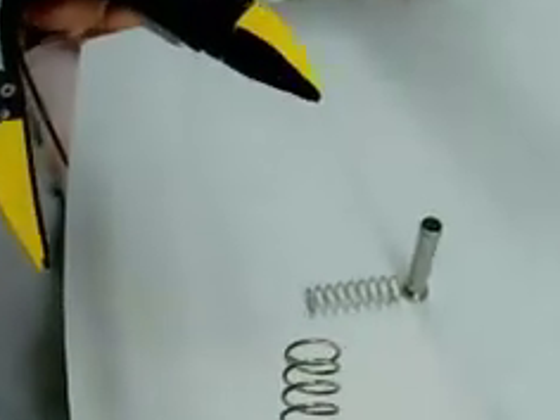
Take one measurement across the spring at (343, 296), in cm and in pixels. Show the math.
Physical size ~ 5.4 cm
Endpoints: (308, 301), (399, 289)
Size in pixels = sqrt((399 - 308)**2 + (301 - 289)**2) = 92 px
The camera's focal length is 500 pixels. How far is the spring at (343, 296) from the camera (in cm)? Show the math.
Depth = focal length * physical size / size in pixels = 500 * 5.4 / 92 = 29.3 cm
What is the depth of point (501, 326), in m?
0.270
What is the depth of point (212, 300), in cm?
28.9
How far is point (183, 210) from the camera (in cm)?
33.6
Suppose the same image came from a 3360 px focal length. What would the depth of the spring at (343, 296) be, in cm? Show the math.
Depth = focal length * physical size / size in pixels = 3360 * 5.4 / 92 = 197.2 cm
